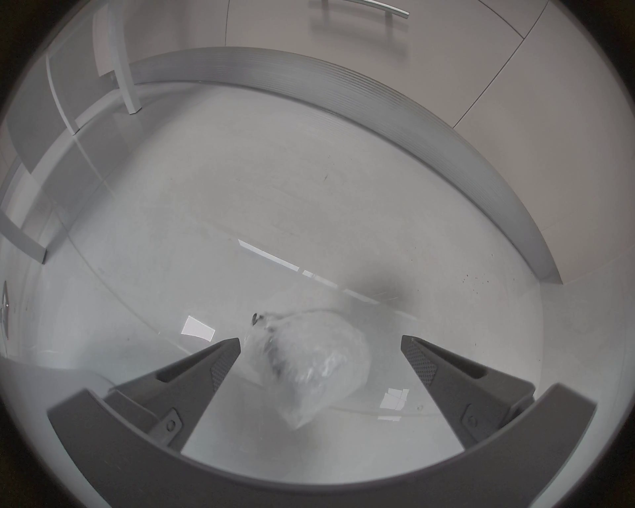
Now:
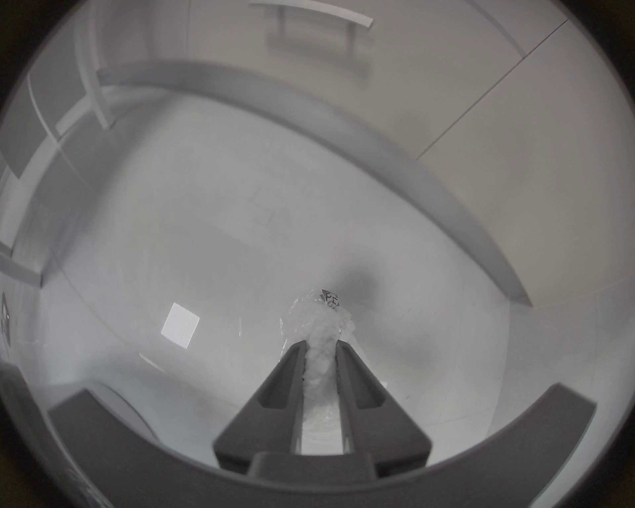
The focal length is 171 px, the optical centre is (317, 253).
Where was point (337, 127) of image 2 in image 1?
[371, 108]
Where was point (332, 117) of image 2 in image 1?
[367, 99]
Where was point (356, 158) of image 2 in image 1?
[388, 139]
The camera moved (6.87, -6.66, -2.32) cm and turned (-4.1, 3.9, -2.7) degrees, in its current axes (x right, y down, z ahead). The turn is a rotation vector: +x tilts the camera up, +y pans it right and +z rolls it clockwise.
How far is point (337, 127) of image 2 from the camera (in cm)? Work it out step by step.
Same point in image 1: (371, 108)
Lens distortion: too large to triangulate
Depth ≈ 28.9 cm
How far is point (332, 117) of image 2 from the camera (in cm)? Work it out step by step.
Same point in image 1: (367, 99)
Lens distortion: too large to triangulate
Depth ≈ 26.9 cm
